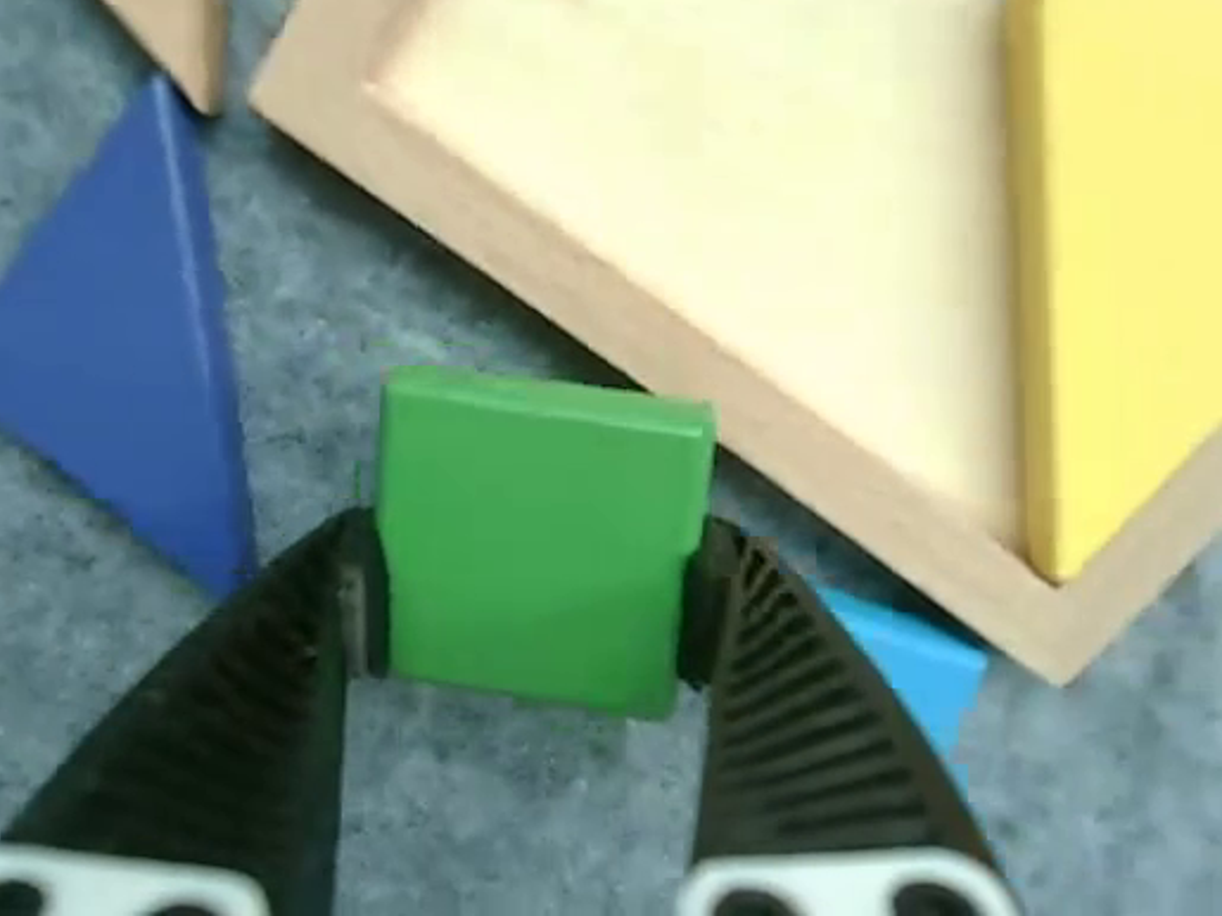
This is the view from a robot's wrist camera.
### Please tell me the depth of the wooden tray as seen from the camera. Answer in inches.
4.8 inches.

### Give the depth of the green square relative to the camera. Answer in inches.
4.5 inches.

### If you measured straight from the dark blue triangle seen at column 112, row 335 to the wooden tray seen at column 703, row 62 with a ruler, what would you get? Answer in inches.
3.0 inches.

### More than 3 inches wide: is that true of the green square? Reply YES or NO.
NO.

